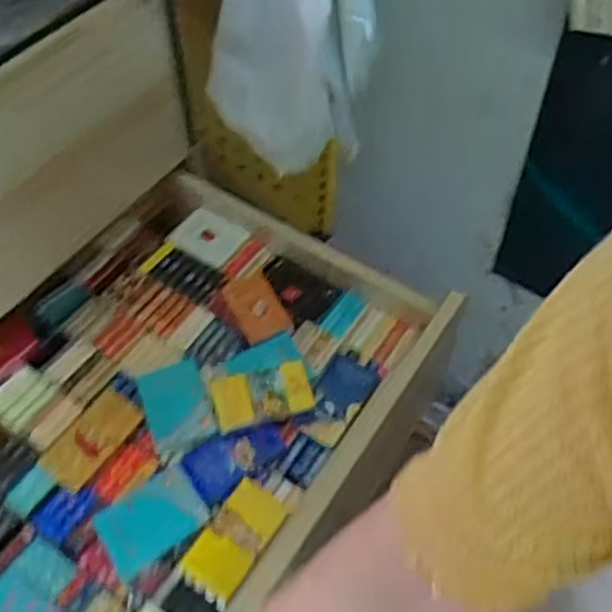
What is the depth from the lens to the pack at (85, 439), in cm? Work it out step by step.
Opposite edges: (131, 400), (54, 479)
Real size across the view ≈ 11.5 cm
Size in the image = sqrt((131 - 54)^2 + (479 - 400)^2) = 110 px
Focal length ≈ 740 px
Depth = focal length * real size / size in the image = 740 * 11.5 / 110 = 77.4 cm
